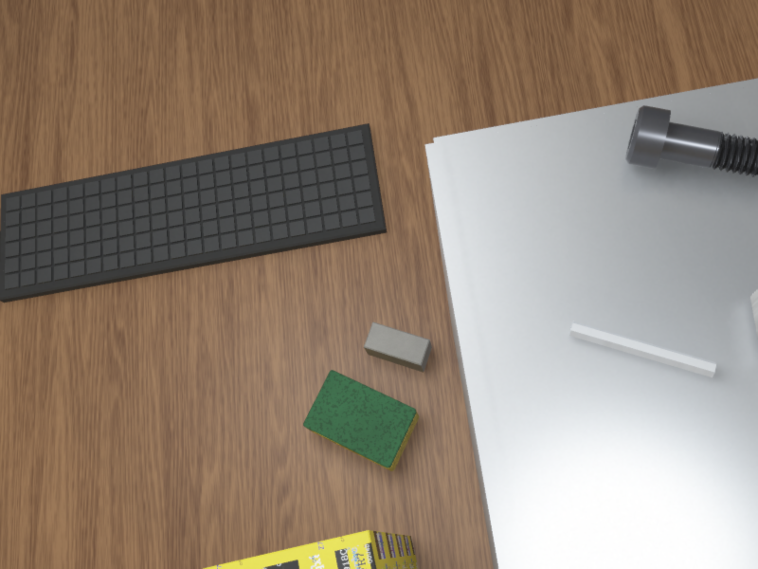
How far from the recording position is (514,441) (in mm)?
385

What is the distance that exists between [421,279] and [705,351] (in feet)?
1.48

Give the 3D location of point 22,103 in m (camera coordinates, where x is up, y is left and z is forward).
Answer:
(0.221, 0.436, 0.956)

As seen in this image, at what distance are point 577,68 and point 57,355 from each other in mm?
653

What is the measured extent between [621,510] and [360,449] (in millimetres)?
391

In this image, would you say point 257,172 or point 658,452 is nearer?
point 658,452

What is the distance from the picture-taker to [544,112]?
2.832ft

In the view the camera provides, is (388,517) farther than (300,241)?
No

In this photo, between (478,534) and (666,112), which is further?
(478,534)

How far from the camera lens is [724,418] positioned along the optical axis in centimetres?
37.6

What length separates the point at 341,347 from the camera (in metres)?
0.81

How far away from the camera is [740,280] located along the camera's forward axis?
0.40 metres

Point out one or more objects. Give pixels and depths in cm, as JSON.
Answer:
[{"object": "sponge", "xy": [362, 420], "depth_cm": 74.2}, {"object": "keyboard", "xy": [190, 213], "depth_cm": 86.0}]

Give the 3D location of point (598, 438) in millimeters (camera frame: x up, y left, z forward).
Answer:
(-75, -107, 381)

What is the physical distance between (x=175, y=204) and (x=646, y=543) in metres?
0.65

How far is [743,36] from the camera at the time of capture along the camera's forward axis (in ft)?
2.83

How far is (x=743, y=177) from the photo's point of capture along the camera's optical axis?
41.3 cm

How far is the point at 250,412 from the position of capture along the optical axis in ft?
2.62
